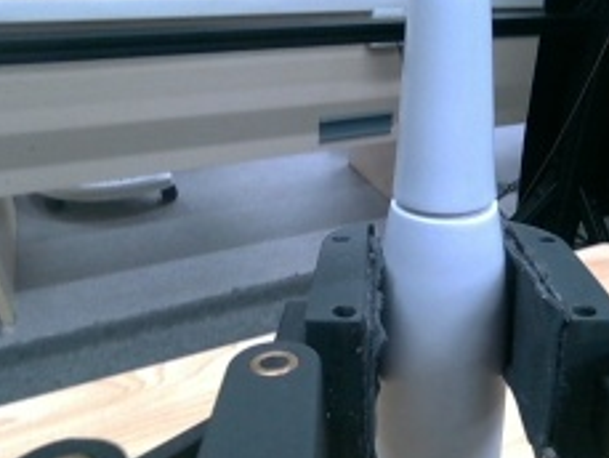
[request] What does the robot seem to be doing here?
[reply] It seems to be gripping a smooth, pale, tapered object between its jaws.
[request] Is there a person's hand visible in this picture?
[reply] No, none visible
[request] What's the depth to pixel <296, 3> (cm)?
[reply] 123
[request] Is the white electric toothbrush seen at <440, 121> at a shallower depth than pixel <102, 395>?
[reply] yes
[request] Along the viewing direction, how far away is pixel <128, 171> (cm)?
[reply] 134
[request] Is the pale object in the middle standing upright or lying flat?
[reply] Upright
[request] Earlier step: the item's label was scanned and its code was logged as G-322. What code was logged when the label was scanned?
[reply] The code logged from the label was G-322.
